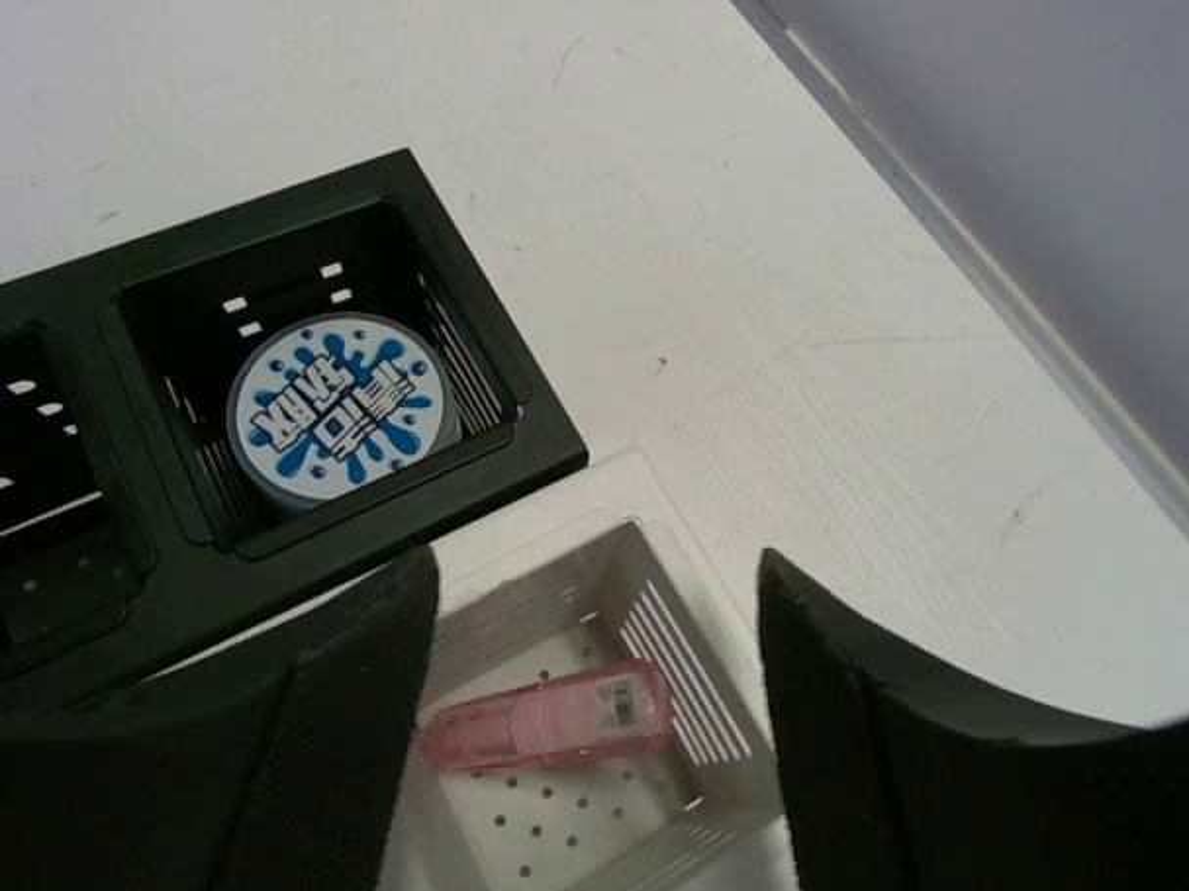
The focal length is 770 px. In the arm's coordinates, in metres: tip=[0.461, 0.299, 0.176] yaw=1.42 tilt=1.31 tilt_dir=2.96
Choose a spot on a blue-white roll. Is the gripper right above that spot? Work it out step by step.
Blue-white roll: pixel (341, 400)
Going straight down, the gripper lands at: (561, 680)
Gap right in the picture ~ -0.071 m
Gap up in the picture ~ 0.065 m
Picture right, in the arm's axes = (cos(yaw), sin(yaw)) = (cos(1.42), sin(1.42)) = (0.150, 0.989)
Picture up, in the arm's axes = (-sin(yaw), cos(yaw)) = (-0.989, 0.150)
Move = gap right * picture right + gap up * picture up = -0.071 * (0.150, 0.989) + 0.065 * (-0.989, 0.150) = (-0.075, -0.060) m
Goal = tip + move = (0.461, 0.299) + (-0.075, -0.060) = (0.386, 0.239) m
Length of the move = sqrt((-0.075)**2 + (-0.060)**2) = 0.096 m
Lined up (within 0.02 m)? 0.096 >= 0.02, so no
